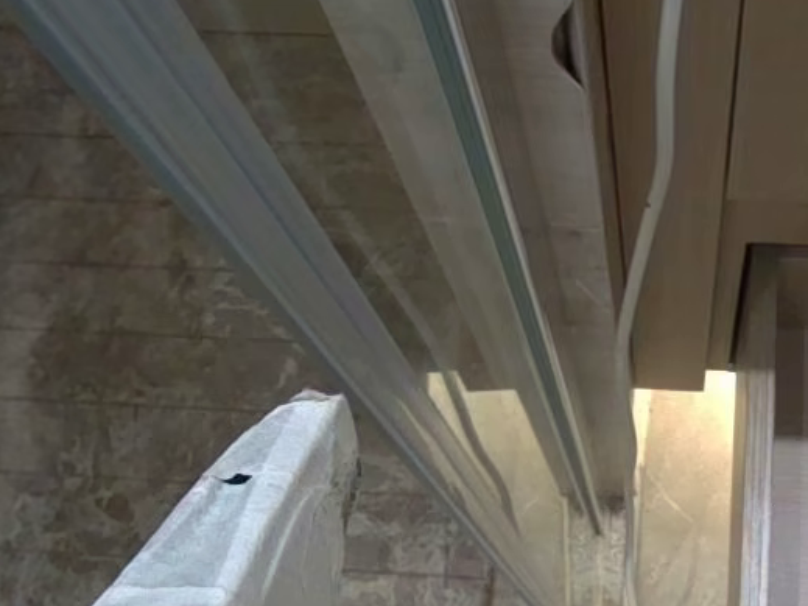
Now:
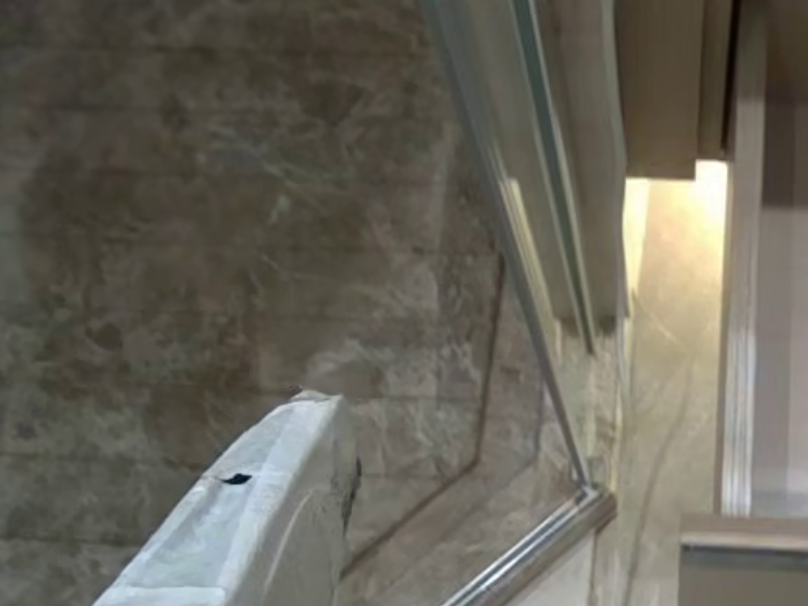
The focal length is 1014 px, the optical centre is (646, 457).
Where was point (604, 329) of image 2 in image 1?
[611, 508]
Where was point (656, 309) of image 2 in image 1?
[662, 478]
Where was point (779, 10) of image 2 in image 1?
[788, 271]
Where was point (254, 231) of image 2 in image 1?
[262, 396]
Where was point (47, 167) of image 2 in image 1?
[55, 327]
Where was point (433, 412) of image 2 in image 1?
[442, 590]
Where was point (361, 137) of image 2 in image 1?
[370, 298]
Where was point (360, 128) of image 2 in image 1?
[368, 287]
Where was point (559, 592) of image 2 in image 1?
out of view
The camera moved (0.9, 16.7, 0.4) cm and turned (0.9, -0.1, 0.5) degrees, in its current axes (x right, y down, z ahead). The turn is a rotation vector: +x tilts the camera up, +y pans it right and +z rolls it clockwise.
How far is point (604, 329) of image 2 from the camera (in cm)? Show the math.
Match in image 1: (611, 508)
Lens distortion: small
Corrected for the turn = (611, 508) rotated by (-0.9, 0.1, -0.5) degrees = (613, 524)
Parallax in y = 524 - 329 = 195 px
Pixels from centre = 524 - 457 = 67 px
Depth = (focal length · move down - pixels from centre · move ahead) / parallax = (1014 · 16.7 - 67 · 0.4) / 195 = (16933.8 - 26.8) / 195 = 16907 / 195 = 86.7 cm
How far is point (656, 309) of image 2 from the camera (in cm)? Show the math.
Match in image 1: (662, 478)
Lens distortion: small
Corrected for the turn = (662, 478) rotated by (-0.9, 0.1, -0.5) degrees = (664, 494)
Parallax in y = 494 - 309 = 185 px
Pixels from centre = 494 - 457 = 37 px
Depth = (focal length · move down - pixels from centre · move ahead) / parallax = (1014 · 16.7 - 37 · 0.4) / 185 = (16933.8 - 14.8) / 185 = 16919 / 185 = 91.5 cm
